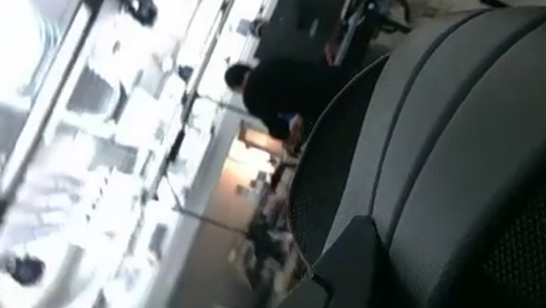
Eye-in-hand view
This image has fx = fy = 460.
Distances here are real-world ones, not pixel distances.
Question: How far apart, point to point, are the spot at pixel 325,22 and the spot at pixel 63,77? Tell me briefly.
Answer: 1.67m

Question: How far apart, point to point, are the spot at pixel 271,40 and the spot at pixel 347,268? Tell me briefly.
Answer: 3.30m

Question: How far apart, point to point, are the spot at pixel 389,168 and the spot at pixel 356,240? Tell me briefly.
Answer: 0.03m

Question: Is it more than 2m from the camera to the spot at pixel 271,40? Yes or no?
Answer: yes

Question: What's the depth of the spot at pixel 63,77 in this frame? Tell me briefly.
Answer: Around 2.66m.

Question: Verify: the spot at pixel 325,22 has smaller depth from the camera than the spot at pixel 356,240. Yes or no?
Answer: no

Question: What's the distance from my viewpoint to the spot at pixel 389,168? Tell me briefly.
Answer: It's 0.11m away.

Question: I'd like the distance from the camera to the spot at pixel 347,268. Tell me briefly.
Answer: Roughly 0.08m from the viewpoint.

